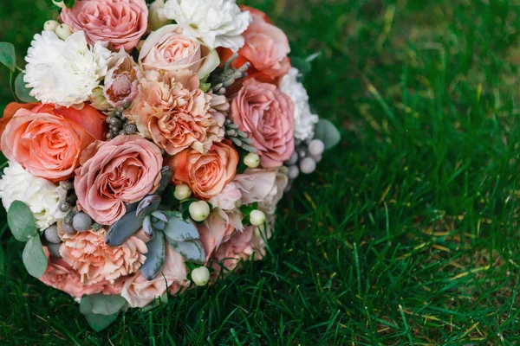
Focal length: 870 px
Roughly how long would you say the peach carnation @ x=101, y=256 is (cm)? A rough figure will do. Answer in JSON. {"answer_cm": 6}
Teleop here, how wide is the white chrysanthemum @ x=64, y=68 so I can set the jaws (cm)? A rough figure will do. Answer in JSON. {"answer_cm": 6}
